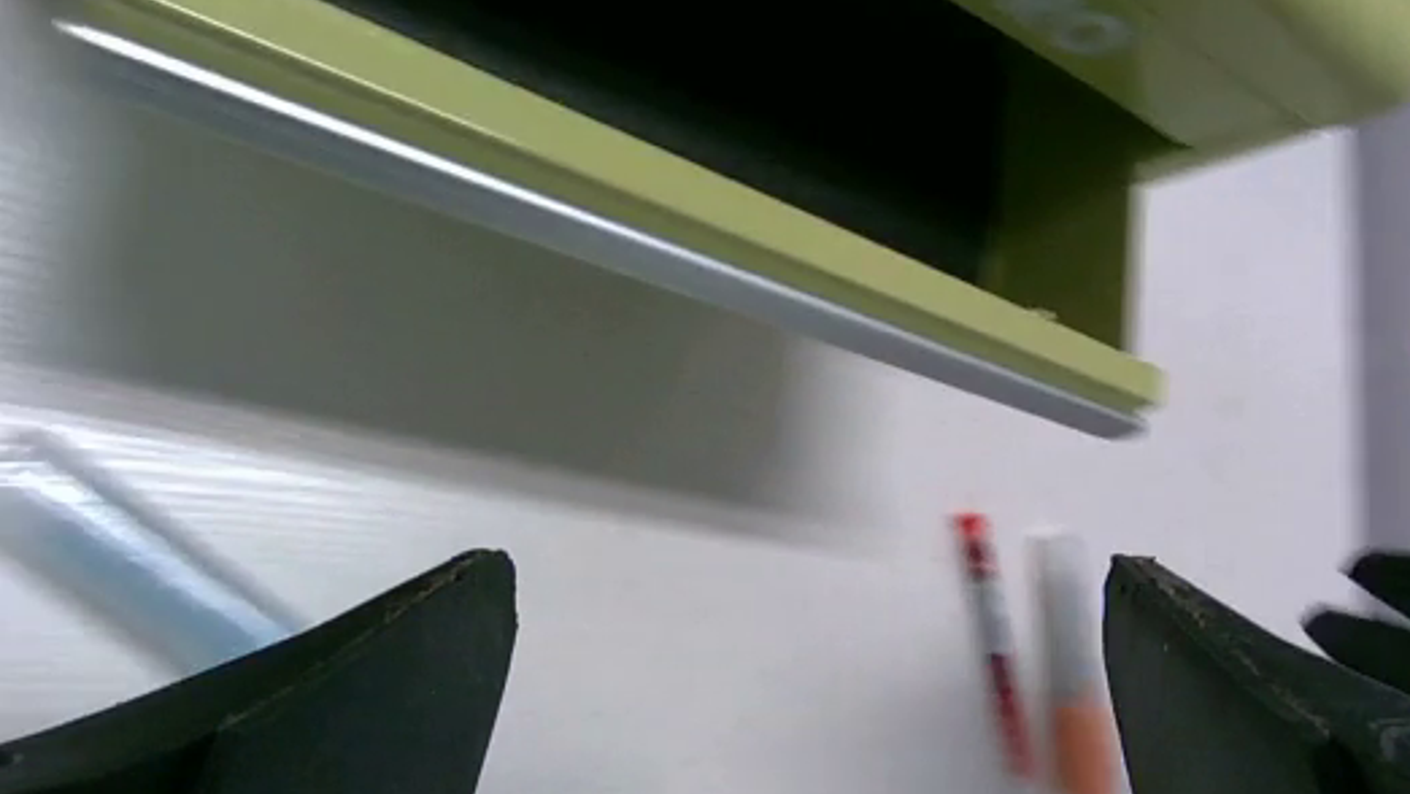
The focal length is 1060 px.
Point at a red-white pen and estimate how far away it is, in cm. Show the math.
Location: (973, 527)
Edges: (970, 515), (1025, 776)
Span in pixels = √((1025 - 970)² + (776 - 515)²) = 267 px
Actual span ≈ 11.5 cm
Depth = focal length · actual span / span in pixels = 1060 · 11.5 / 267 = 45.7 cm
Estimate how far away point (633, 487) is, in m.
0.337
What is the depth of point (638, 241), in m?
0.188
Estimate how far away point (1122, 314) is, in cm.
29.4
